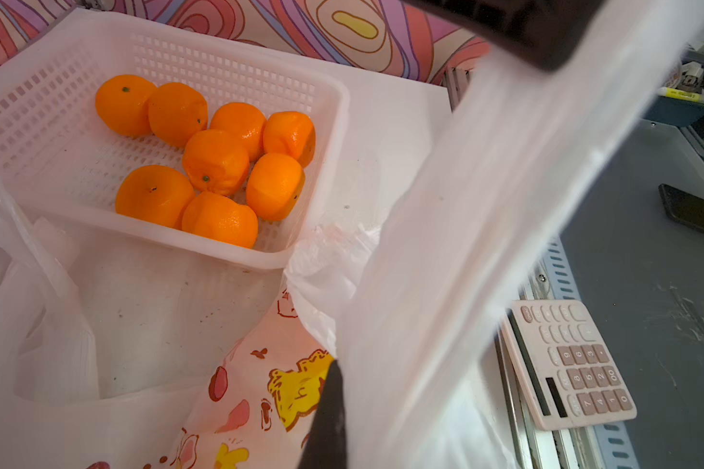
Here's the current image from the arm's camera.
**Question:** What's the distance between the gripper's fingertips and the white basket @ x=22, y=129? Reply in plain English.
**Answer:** The Euclidean distance from the gripper fingertips to the white basket is 43.6 centimetres.

